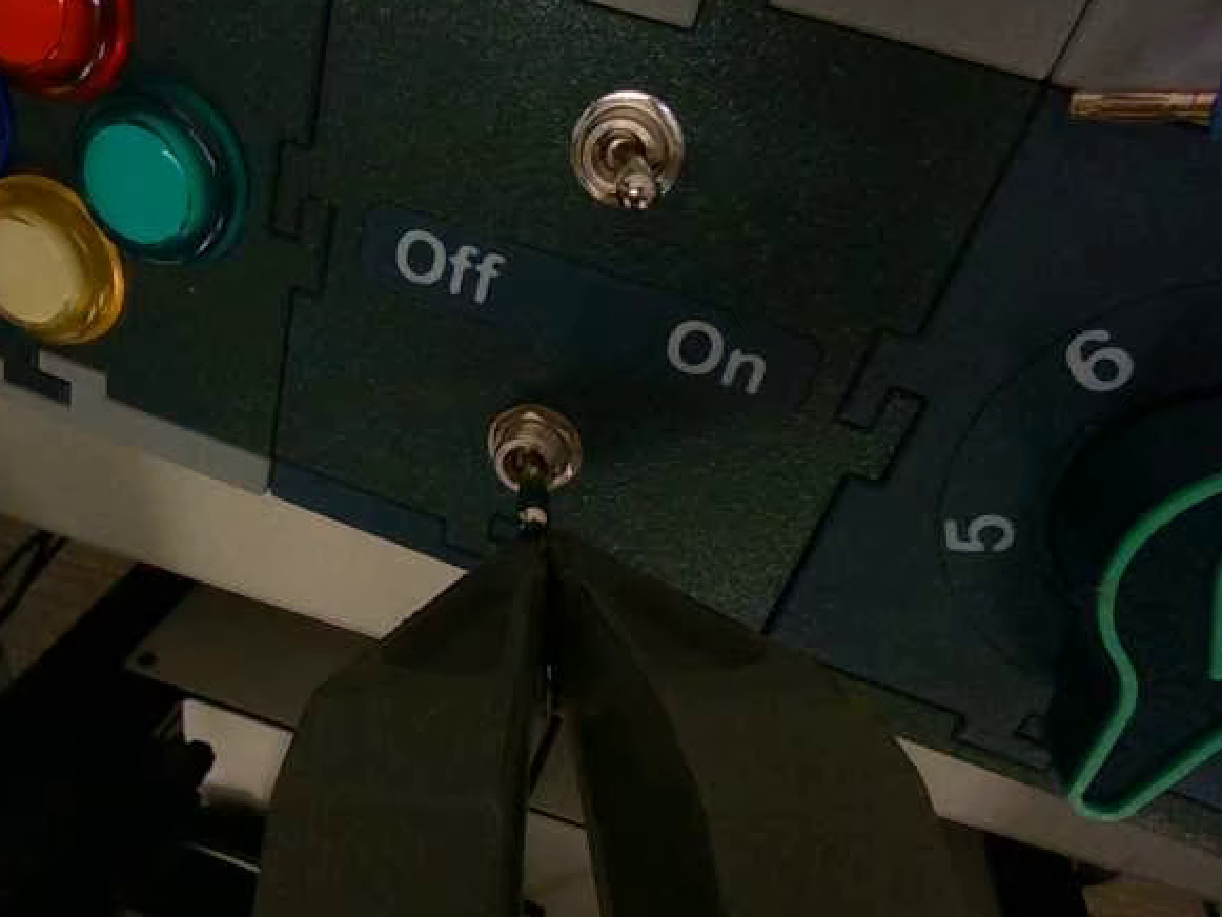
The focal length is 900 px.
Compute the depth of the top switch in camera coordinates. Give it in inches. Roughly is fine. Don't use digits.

Five inches.

